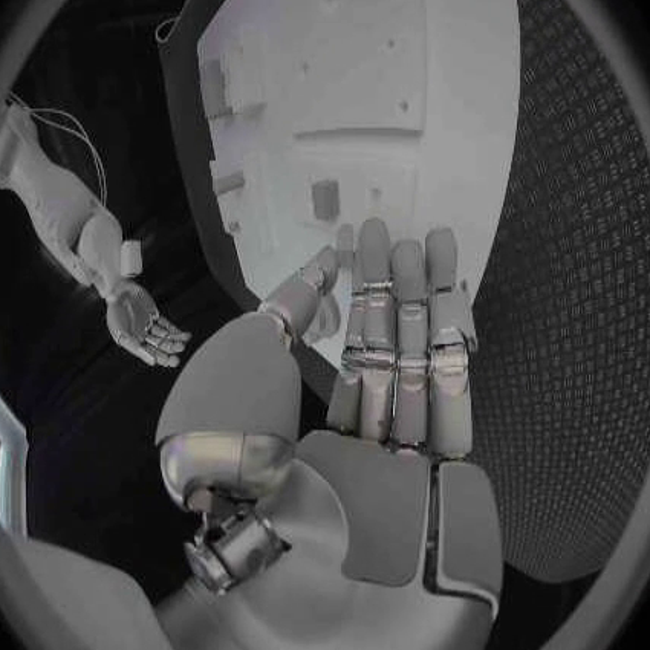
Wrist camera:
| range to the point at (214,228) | 425mm |
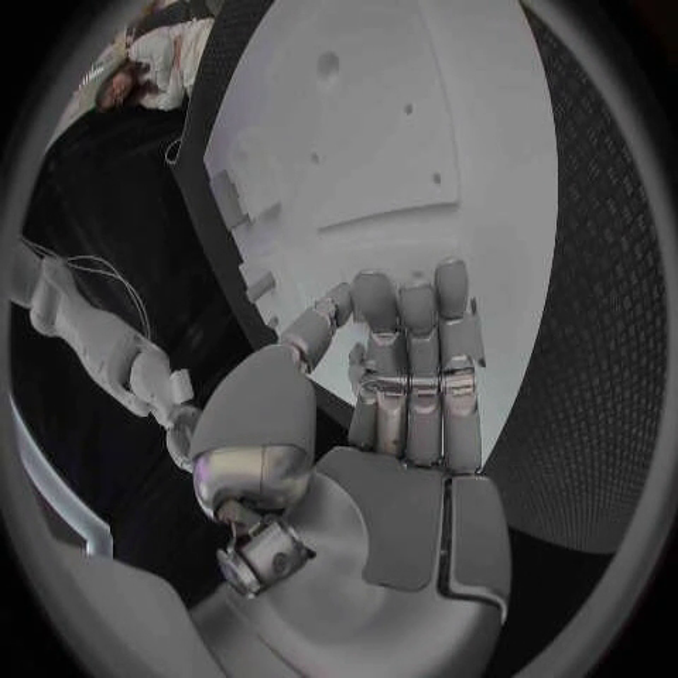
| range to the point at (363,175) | 98mm |
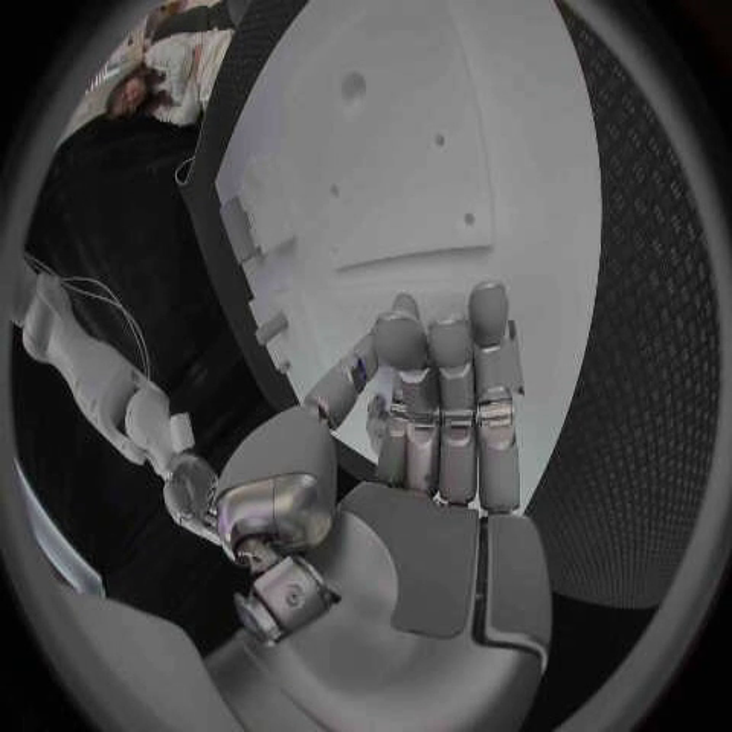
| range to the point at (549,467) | 111mm |
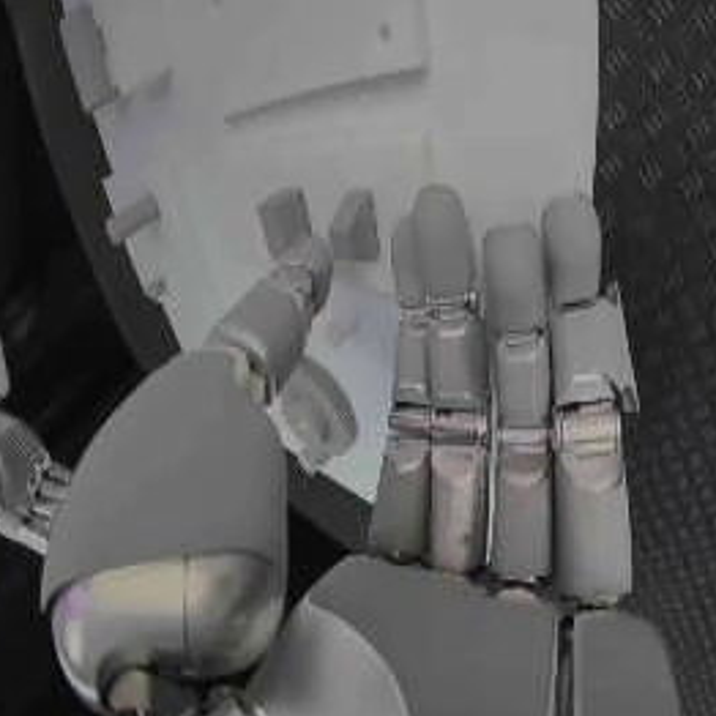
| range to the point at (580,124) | 84mm |
